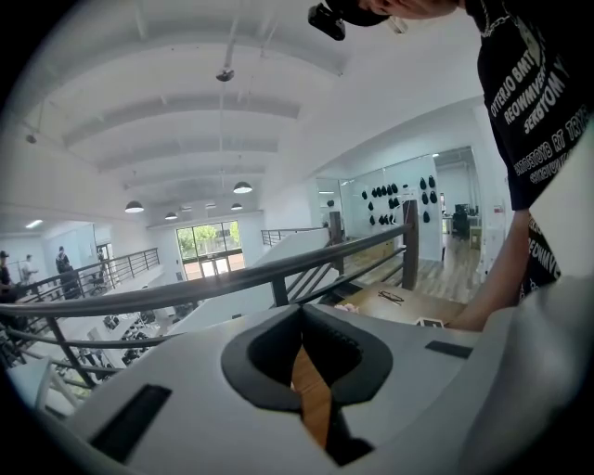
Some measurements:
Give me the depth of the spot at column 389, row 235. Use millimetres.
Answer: approx. 1057 millimetres
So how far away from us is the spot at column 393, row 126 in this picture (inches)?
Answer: approx. 47.2 inches
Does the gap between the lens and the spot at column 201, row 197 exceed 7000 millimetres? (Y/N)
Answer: N
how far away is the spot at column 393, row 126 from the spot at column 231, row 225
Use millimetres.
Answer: approx. 6138 millimetres
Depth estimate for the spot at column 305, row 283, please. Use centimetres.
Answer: approx. 230.9 centimetres
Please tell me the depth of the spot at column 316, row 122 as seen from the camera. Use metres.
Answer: approx. 2.265 metres
